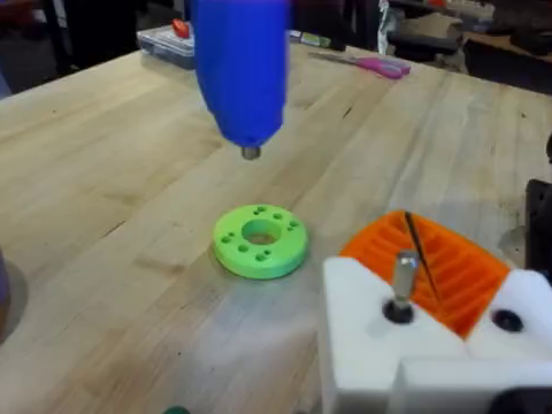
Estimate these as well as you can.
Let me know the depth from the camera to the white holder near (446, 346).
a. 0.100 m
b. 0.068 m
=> a
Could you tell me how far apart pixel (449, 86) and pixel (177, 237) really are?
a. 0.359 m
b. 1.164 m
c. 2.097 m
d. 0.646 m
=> d
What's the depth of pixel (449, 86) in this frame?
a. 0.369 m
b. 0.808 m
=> b
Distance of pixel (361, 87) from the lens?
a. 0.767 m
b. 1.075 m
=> a
